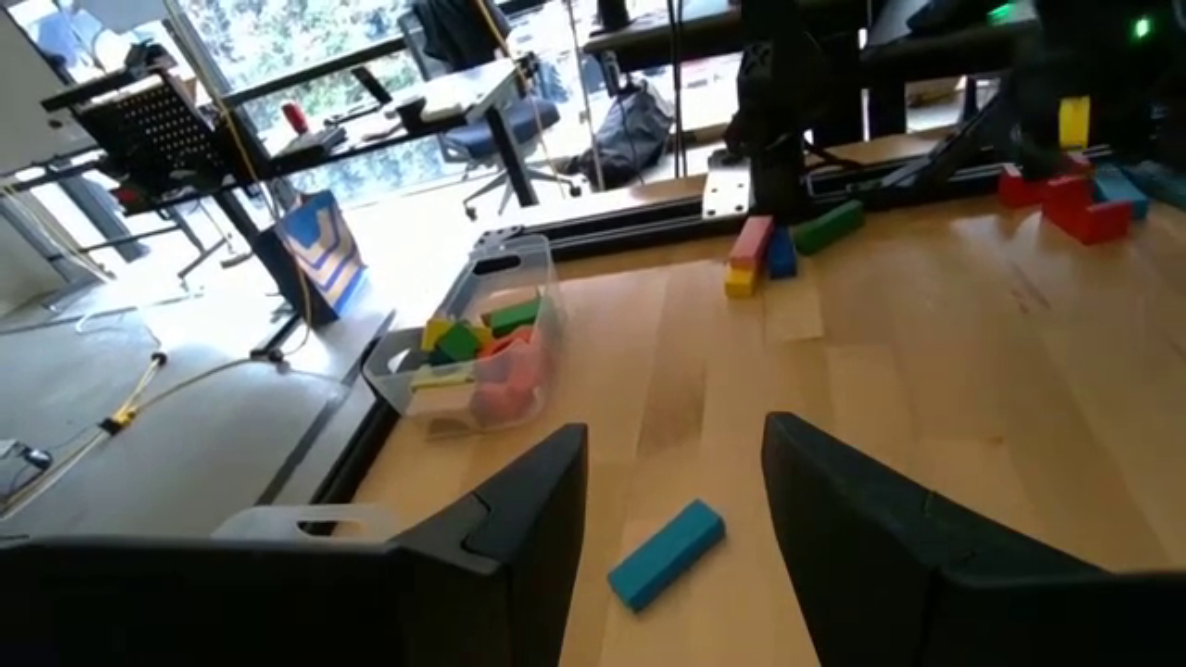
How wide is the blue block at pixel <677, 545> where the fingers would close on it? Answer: 1.0 inches.
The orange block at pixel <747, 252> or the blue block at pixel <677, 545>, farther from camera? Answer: The orange block.
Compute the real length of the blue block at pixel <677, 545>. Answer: 3.0 inches.
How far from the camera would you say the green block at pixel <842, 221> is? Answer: 22.7 inches.
